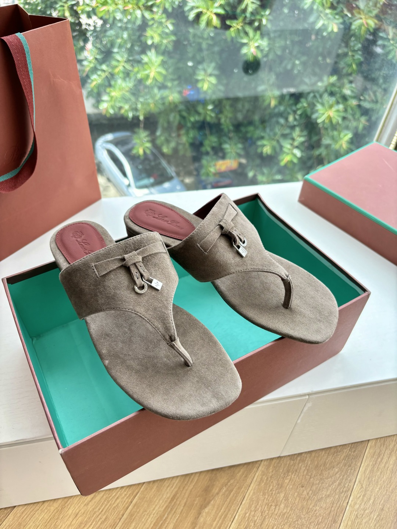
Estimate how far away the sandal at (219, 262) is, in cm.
40.2
